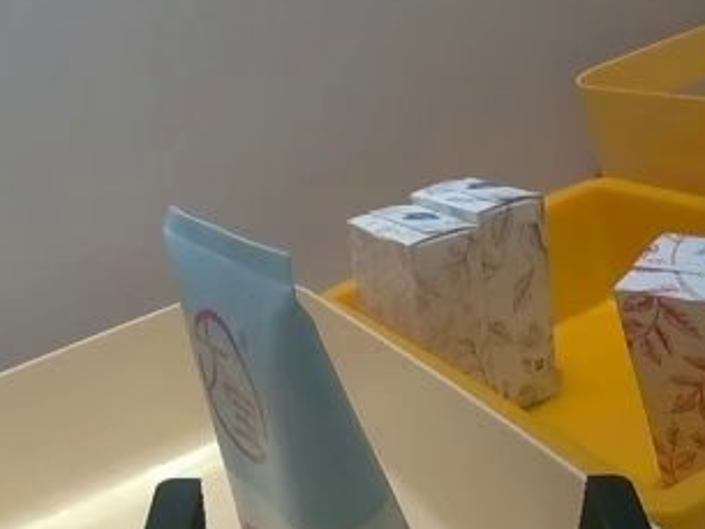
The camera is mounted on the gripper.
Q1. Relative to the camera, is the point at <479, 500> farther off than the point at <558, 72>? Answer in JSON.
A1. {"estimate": false}

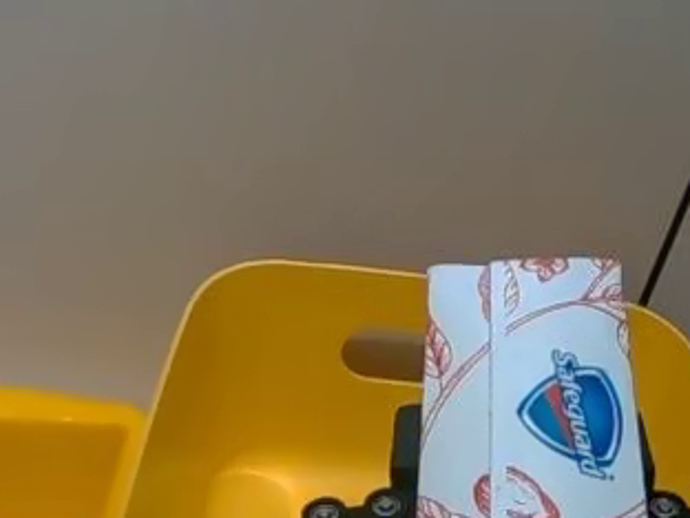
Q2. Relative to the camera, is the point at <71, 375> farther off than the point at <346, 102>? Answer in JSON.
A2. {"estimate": true}

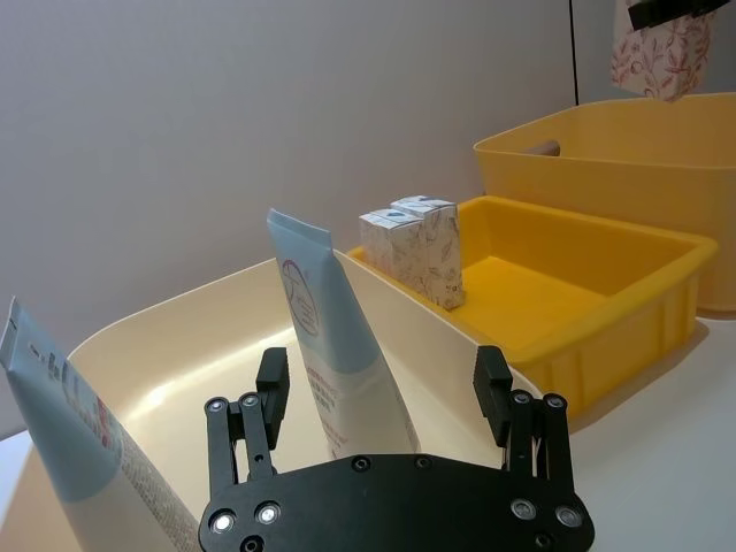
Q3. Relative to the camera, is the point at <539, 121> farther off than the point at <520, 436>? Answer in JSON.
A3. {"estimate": true}

